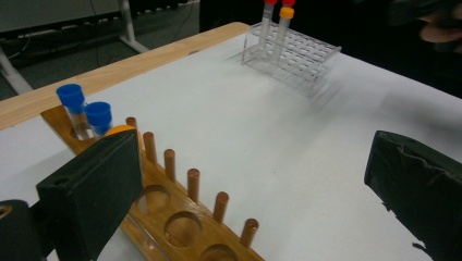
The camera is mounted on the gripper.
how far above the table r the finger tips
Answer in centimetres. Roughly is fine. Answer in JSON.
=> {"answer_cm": 15}
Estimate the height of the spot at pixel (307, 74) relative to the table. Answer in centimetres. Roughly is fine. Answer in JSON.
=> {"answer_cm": 4}
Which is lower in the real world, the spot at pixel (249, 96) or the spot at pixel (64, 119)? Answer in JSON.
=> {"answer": "spot at pixel (249, 96)"}
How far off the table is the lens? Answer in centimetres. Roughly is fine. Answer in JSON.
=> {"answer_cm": 23}
